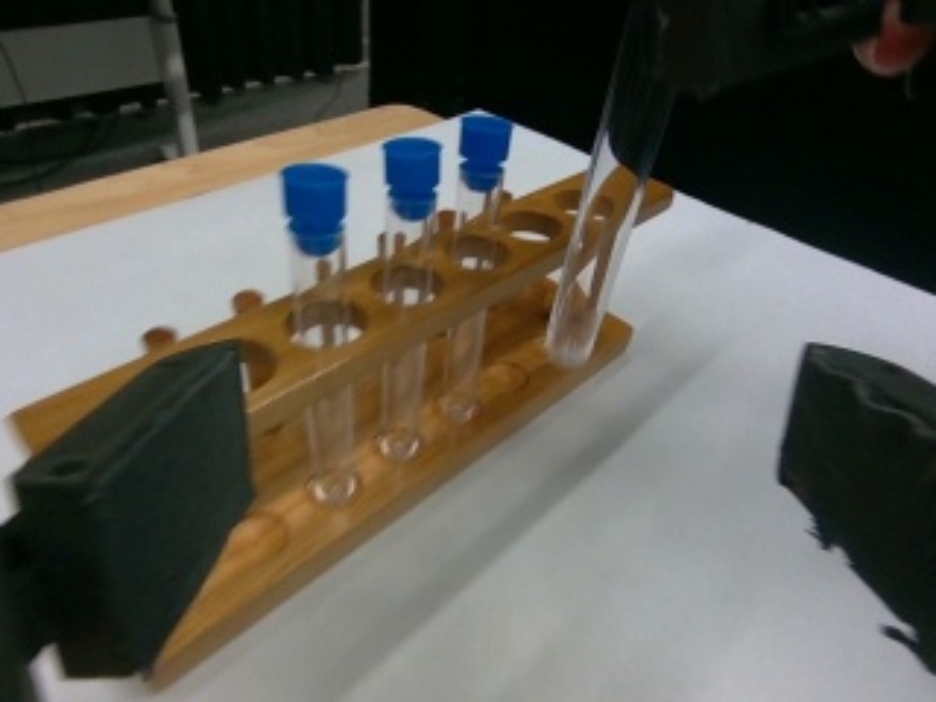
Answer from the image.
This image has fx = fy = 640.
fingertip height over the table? I'd estimate 117 mm.
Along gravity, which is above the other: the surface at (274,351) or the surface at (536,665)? The surface at (274,351) is higher.
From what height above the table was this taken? It's 194 mm up.
